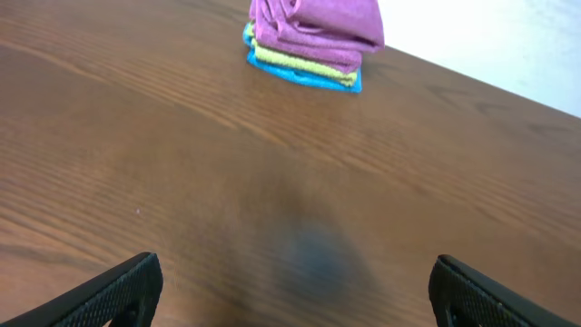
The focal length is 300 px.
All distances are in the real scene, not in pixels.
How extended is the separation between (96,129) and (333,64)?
294 mm

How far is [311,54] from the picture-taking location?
389mm

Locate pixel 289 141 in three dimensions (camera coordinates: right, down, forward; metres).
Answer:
(-0.004, -0.027, 0.348)

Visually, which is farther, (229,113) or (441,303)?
(229,113)

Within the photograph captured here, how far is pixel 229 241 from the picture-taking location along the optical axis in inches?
10.08

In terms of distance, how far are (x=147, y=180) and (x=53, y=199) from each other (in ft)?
0.236

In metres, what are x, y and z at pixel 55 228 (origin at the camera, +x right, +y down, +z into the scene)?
(-0.185, 0.050, 0.228)

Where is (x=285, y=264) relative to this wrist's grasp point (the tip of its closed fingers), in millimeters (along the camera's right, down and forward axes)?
(-5, 54, 160)

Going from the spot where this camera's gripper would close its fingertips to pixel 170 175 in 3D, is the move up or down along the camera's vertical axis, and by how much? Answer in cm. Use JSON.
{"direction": "up", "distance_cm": 2.2}

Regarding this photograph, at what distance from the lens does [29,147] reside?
0.264m

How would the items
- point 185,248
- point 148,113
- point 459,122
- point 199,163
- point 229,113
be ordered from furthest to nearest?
point 459,122 > point 229,113 > point 148,113 > point 199,163 > point 185,248

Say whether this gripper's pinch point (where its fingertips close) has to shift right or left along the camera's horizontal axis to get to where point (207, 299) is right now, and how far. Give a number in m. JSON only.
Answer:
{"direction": "left", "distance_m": 0.064}

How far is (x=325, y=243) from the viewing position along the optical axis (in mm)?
277

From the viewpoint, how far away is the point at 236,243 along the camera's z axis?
10.09 inches

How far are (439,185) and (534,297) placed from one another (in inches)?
5.61

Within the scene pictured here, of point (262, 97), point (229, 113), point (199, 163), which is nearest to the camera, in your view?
point (199, 163)

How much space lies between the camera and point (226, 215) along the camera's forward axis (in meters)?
0.270

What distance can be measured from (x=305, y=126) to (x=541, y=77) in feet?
1.746

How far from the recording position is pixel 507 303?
6.3 centimetres

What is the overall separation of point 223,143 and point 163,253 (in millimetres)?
131

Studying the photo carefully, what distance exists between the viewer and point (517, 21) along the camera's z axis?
52.9 centimetres

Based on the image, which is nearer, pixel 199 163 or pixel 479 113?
pixel 199 163

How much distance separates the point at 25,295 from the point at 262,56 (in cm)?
34.1

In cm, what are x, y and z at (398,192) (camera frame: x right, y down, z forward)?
(12.2, 3.3, 34.1)

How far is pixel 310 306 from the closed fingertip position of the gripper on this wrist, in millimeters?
165

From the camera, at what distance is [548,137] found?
19.99 inches

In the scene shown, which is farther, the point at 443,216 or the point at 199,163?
the point at 443,216
